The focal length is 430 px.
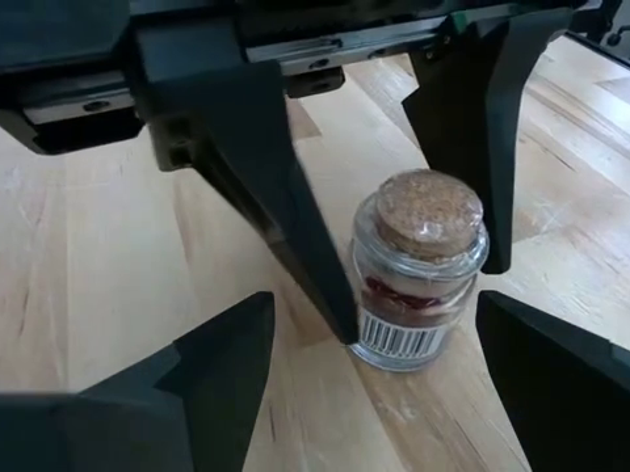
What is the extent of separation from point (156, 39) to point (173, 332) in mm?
101

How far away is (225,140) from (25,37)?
0.038m

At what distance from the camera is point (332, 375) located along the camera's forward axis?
143 millimetres

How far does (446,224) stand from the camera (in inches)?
4.29

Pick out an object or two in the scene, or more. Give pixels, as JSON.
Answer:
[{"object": "small glass spice jar", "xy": [419, 268]}]

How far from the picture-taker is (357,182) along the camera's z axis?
0.712ft

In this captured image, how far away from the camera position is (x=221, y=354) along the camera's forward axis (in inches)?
2.88

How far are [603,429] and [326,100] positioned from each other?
247 millimetres

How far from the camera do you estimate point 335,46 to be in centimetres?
11.9

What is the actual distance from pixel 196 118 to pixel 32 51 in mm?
30

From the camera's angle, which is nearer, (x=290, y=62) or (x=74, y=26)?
(x=74, y=26)

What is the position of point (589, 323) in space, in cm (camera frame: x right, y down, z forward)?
(10.8, 3.4, 15.9)

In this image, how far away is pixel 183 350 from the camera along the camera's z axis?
0.074m

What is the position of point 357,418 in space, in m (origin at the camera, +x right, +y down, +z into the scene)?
(0.014, 0.058, 0.133)

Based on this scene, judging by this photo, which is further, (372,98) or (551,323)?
(372,98)

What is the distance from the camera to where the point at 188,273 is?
0.173 metres

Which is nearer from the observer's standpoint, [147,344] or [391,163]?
[147,344]

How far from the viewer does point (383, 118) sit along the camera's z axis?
26.2cm
